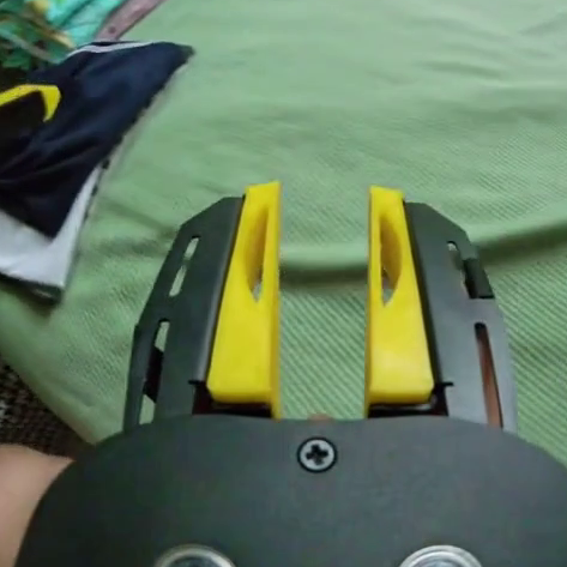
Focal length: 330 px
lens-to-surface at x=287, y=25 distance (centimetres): 43.8
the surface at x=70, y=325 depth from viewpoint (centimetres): 34.1
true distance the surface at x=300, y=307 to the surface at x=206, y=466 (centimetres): 24.4
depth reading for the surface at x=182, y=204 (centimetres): 34.6
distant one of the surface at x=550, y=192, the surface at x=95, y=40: surface at x=95, y=40
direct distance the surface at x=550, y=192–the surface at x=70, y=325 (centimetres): 53.9
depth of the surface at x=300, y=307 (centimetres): 29.6
